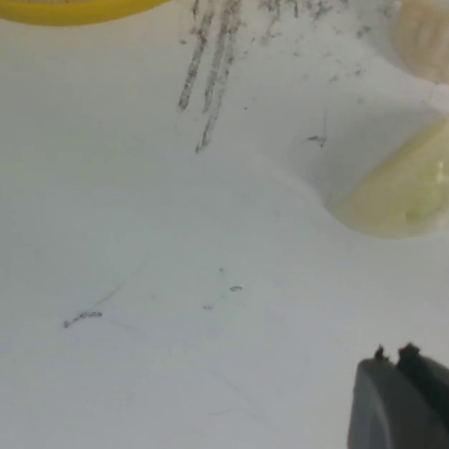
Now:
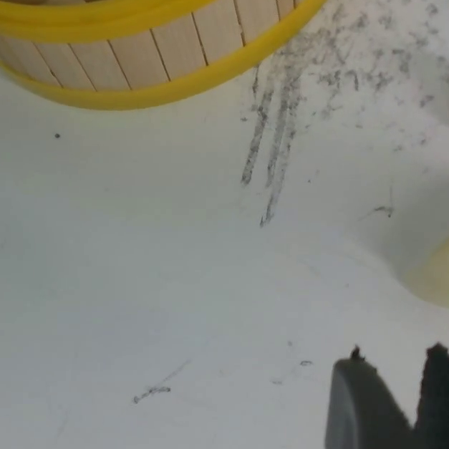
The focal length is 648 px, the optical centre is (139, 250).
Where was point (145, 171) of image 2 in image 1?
[79, 92]
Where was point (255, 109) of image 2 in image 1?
[194, 32]
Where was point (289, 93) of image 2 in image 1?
[229, 17]
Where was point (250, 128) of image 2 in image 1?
[189, 52]
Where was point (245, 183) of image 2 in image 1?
[182, 108]
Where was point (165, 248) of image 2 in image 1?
[99, 172]
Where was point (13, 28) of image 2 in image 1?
out of view
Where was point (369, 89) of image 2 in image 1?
[308, 17]
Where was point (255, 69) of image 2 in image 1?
out of view
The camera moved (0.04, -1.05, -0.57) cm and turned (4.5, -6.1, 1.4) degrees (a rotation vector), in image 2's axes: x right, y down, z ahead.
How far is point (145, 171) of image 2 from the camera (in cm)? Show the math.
In image 1: (79, 92)
Lens distortion: small
Corrected for the turn = (79, 92) rotated by (-4.5, 6.1, -1.4) degrees = (145, 146)
Shift in y = 146 - 171 = -25 px
Pixels from centre = 146 - 250 = -104 px
Depth = (focal length × move down - pixels from centre × move ahead) / shift = (648 × (-1.05) - (-104) × (-0.57)) / (-25) = (-680.4 - 59.28) / (-25) = -739.68 / (-25) = 29.6 cm
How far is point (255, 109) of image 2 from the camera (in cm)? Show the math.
In image 1: (194, 32)
Lens distortion: small
Corrected for the turn = (194, 32) rotated by (-4.5, 6.1, -1.4) degrees = (258, 83)
Shift in y = 83 - 109 = -26 px
Pixels from centre = 83 - 250 = -167 px
Depth = (focal length × move down - pixels from centre × move ahead) / shift = (648 × (-1.05) - (-167) × (-0.57)) / (-26) = (-680.4 - 95.19) / (-26) = -775.59 / (-26) = 29.8 cm
